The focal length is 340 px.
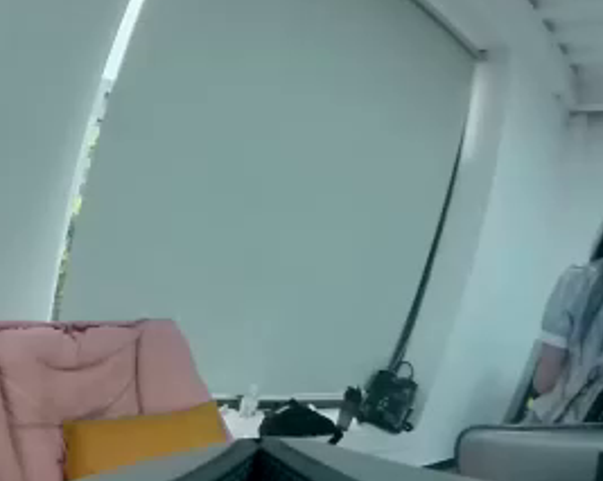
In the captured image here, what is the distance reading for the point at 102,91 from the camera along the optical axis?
0.889 meters

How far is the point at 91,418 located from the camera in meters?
0.616

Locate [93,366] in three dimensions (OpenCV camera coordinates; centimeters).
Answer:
(-47.0, 28.5, 65.0)

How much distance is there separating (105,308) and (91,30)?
0.881m

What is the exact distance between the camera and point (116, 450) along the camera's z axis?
537mm

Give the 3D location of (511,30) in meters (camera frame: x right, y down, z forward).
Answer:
(1.218, -1.205, 1.702)

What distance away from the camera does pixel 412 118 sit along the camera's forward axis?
1628mm

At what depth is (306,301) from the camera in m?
1.432

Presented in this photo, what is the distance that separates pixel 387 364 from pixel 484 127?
142.3 centimetres

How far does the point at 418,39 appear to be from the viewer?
5.224 ft

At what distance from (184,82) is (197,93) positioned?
5.7 centimetres

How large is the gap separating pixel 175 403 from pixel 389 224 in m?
1.256

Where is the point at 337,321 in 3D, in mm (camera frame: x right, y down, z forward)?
(173, 375, 1559)

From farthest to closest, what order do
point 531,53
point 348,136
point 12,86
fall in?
point 531,53
point 348,136
point 12,86

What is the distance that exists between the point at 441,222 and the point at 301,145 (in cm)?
100.8

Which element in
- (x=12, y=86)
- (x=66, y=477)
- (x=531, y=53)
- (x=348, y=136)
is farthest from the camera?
(x=531, y=53)

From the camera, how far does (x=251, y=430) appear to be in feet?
4.119

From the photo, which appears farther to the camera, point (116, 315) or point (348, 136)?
point (348, 136)

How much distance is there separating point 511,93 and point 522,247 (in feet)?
3.075

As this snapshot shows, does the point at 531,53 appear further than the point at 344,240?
Yes

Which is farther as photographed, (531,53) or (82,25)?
(531,53)

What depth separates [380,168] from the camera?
5.086 ft

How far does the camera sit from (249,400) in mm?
1192
